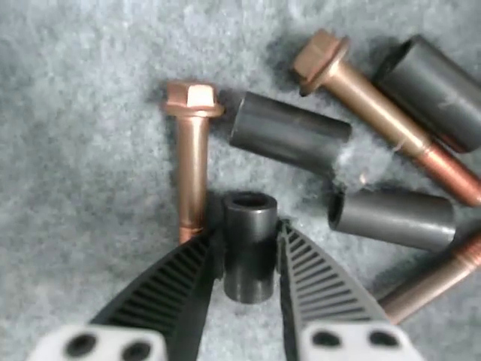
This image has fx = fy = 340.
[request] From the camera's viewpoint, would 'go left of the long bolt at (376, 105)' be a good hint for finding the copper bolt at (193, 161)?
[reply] yes
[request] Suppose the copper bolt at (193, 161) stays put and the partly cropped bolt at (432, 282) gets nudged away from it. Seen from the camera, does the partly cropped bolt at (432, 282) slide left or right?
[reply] right
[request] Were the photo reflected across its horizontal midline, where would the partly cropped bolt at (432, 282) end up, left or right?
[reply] right
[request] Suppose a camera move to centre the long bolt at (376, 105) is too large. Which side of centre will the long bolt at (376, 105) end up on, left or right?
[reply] left
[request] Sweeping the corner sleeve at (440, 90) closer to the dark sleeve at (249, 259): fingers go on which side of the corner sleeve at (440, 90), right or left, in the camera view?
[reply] right
